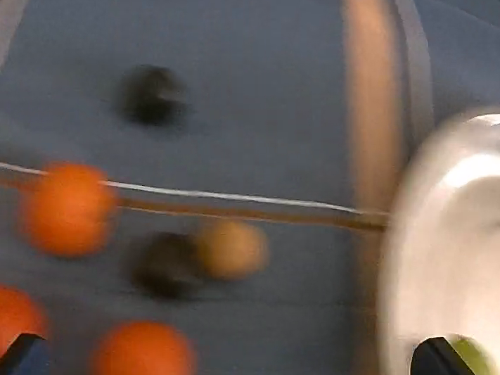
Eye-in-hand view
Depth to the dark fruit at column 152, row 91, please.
0.17 m or so.
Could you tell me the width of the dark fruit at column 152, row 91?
Best guess: 0.03 m.
